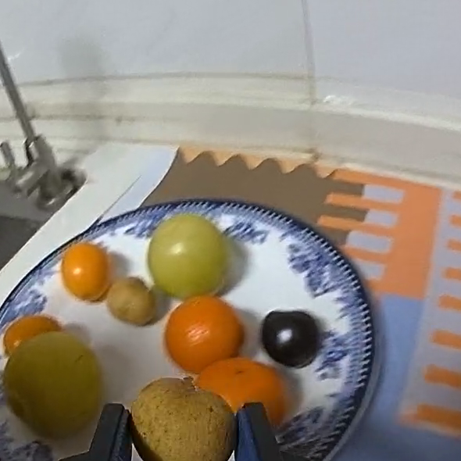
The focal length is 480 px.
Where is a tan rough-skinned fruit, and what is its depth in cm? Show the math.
Position in the image: (181, 425)
Endpoints: (134, 402), (227, 458)
Apparent size = sqrt((227 - 134)^2 + (458 - 402)^2) = 109 px
Real size ≈ 2.7 cm
Distance = focal length * real size / apparent size = 480 * 2.7 / 109 = 11.9 cm
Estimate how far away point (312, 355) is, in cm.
22.0
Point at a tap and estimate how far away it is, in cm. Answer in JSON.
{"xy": [47, 181], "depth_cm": 40.9}
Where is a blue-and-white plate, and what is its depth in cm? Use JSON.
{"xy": [285, 266], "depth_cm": 27.1}
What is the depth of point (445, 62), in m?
0.267
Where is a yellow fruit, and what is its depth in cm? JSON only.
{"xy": [51, 379], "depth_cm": 20.8}
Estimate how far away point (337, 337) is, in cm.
22.6
